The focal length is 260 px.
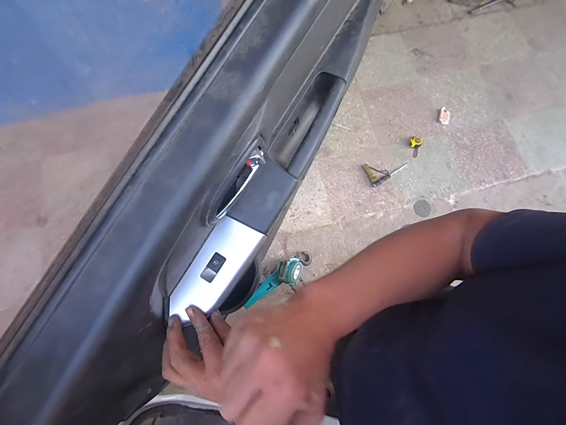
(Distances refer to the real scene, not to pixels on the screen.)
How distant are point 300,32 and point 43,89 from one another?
1842 mm

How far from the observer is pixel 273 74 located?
0.291 meters

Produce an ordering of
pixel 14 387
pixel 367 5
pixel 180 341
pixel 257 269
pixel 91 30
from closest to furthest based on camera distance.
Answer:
1. pixel 14 387
2. pixel 180 341
3. pixel 367 5
4. pixel 257 269
5. pixel 91 30

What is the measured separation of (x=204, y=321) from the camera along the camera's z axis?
37.0 cm

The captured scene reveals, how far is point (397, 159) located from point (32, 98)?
2071 mm

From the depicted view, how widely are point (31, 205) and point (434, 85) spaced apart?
2.546m

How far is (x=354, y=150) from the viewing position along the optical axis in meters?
1.551

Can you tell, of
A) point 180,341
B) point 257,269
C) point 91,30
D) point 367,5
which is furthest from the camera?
point 91,30

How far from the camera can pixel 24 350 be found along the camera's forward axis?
0.248 m

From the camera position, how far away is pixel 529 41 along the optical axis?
1737 mm

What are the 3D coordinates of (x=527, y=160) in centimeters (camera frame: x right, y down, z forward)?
(142.3, -30.1, 152.4)

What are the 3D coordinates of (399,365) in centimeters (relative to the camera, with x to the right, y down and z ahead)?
(12.7, 16.7, 28.5)

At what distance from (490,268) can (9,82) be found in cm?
209.9

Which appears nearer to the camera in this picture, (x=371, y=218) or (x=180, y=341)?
(x=180, y=341)

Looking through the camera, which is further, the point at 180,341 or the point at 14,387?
the point at 180,341

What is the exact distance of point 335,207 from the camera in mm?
1475

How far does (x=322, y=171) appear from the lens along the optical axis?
152.7cm

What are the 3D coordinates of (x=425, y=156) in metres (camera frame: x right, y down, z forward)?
(0.825, -0.323, 1.518)

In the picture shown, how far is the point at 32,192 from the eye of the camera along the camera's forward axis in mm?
1531

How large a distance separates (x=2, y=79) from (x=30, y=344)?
180.1 centimetres

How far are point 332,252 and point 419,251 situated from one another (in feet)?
3.696

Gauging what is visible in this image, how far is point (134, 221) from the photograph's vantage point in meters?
0.261

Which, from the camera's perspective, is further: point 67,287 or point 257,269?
point 257,269
